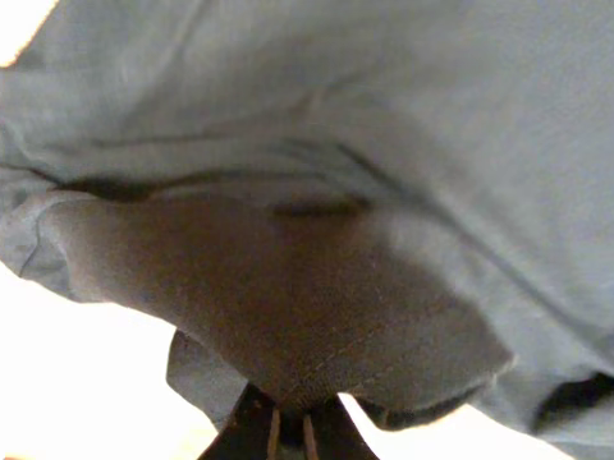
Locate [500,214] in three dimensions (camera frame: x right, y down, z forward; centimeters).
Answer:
(10.3, -0.8, 22.3)

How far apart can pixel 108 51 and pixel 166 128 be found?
0.047 meters

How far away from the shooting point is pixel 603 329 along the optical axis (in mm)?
237

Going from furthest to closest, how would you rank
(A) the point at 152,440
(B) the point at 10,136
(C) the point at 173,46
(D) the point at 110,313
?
(A) the point at 152,440, (D) the point at 110,313, (B) the point at 10,136, (C) the point at 173,46

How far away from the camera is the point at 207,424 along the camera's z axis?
29.4 centimetres

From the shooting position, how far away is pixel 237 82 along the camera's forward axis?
215mm

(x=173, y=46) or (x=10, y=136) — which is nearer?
(x=173, y=46)

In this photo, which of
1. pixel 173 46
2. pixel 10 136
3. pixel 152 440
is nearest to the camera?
pixel 173 46

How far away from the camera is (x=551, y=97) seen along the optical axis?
20.9 cm

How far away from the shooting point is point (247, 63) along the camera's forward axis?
211 millimetres

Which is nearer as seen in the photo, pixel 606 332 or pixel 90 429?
pixel 606 332

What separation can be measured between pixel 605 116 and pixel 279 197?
16.9 centimetres

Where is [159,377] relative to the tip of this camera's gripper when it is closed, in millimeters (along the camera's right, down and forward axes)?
(-99, 69, 191)

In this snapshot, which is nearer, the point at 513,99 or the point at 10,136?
the point at 513,99

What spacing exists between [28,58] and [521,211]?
27.0 cm

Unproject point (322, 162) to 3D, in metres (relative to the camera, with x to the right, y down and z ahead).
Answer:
(0.008, -0.036, 0.223)

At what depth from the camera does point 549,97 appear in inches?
8.21

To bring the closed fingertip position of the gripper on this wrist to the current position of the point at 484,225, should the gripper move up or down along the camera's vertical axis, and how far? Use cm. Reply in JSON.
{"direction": "up", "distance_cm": 3.6}

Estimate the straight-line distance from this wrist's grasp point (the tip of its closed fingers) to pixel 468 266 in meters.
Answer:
0.165

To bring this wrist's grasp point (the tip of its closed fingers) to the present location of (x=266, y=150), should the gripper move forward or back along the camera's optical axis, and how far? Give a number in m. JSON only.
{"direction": "forward", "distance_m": 0.129}

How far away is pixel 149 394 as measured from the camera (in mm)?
290

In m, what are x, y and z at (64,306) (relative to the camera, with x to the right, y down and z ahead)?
(-0.165, 0.052, 0.275)

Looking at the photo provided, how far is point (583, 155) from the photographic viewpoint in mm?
215

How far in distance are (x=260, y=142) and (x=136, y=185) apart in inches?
2.98

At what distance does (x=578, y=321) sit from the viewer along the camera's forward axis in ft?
0.777

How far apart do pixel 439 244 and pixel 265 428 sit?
0.184 metres

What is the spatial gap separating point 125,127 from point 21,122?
0.060m
